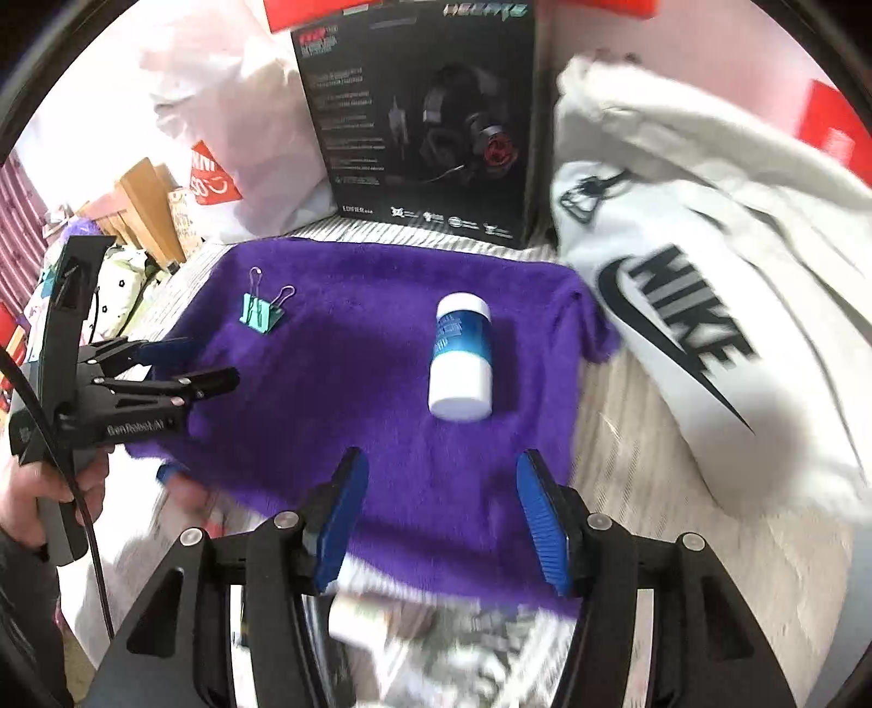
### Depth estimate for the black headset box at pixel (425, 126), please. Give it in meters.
0.219 meters

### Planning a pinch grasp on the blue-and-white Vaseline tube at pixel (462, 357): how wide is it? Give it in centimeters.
3.6 centimeters

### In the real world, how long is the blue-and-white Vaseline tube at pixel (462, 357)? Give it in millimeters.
83 millimeters

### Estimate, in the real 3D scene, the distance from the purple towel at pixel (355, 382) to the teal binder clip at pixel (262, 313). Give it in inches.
4.4 inches

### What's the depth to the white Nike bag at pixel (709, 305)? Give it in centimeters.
13.7 centimeters

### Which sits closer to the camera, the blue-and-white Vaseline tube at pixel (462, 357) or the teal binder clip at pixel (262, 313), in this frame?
the blue-and-white Vaseline tube

